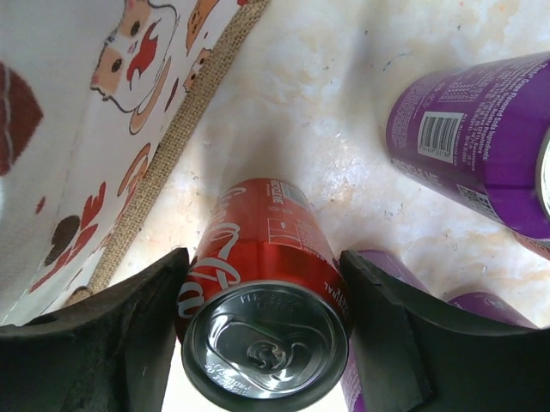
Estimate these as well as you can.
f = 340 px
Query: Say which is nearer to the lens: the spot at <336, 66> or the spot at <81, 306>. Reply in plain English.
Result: The nearer one is the spot at <81, 306>.
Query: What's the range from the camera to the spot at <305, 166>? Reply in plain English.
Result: 20.7 cm or so.
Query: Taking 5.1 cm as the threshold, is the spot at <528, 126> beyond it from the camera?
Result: Yes.
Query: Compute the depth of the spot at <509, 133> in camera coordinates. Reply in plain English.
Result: It's about 10.3 cm away.
